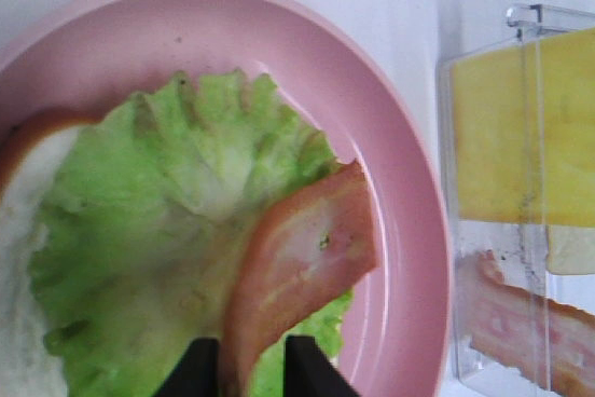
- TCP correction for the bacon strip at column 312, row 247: 2.2 cm right, 0.6 cm up.
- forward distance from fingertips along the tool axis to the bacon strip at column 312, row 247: 6.2 cm.
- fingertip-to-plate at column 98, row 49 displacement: 4.0 cm left, 6.8 cm up, 5.3 cm forward.
